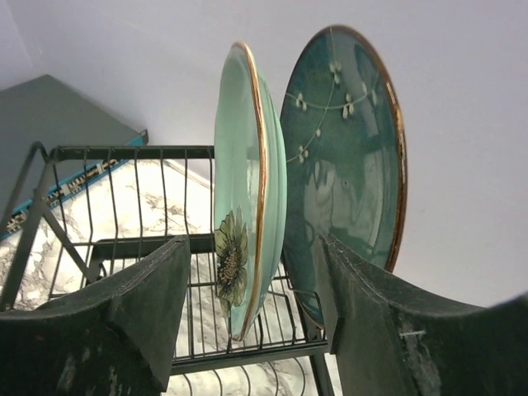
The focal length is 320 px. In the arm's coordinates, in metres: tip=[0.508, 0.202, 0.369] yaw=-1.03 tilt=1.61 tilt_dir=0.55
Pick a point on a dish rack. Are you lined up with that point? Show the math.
Dish rack: pixel (68, 242)
Going straight down, the gripper lands at: (252, 250)
Gap right in the image ≈ -0.170 m
Gap up in the image ≈ 0.105 m
Image right, in the arm's axes = (cos(yaw), sin(yaw)) = (cos(-1.03), sin(-1.03)) = (0.515, -0.857)
Image up, in the arm's axes = (-sin(yaw), cos(yaw)) = (0.857, 0.515)
Move = gap right * image right + gap up * image up = -0.170 * (0.515, -0.857) + 0.105 * (0.857, 0.515) = (0.002, 0.200) m
Target = tip + move = (0.508, 0.202) + (0.002, 0.200) = (0.510, 0.402) m
Distance to move = sqrt(0.002^2 + 0.200^2) = 0.200 m
Lined up (within 0.02 m)? 0.200 >= 0.02, so no
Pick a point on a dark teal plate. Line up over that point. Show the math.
Dark teal plate: pixel (341, 123)
Going straight down, the gripper lands at: (252, 250)
Gap right in the image ≈ 0.061 m
Gap up in the image ≈ 0.111 m
Image right, in the arm's axes = (cos(yaw), sin(yaw)) = (cos(-1.03), sin(-1.03)) = (0.515, -0.857)
Image up, in the arm's axes = (-sin(yaw), cos(yaw)) = (0.857, 0.515)
Move = gap right * image right + gap up * image up = 0.061 * (0.515, -0.857) + 0.111 * (0.857, 0.515) = (0.127, 0.005) m
Target = tip + move = (0.508, 0.202) + (0.127, 0.005) = (0.635, 0.207) m
Distance to move = sqrt(0.127^2 + 0.005^2) = 0.127 m
Already lined up (within 0.02 m)? 0.127 >= 0.02, so no
